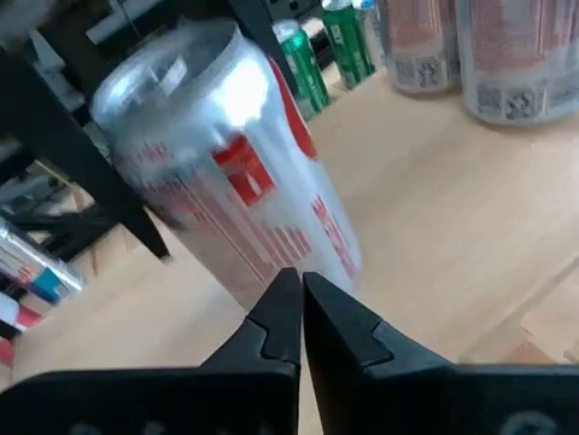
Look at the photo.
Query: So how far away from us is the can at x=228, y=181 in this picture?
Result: 12.1cm.
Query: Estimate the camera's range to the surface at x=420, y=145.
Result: 24.5cm.
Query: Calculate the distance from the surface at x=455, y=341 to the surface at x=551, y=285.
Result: 4.7cm.
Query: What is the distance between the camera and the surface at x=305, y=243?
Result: 14.5cm.
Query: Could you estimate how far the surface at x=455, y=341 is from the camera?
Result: 16.6cm.
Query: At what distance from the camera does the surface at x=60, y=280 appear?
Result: 47.9cm.
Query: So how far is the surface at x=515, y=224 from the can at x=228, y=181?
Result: 14.3cm.
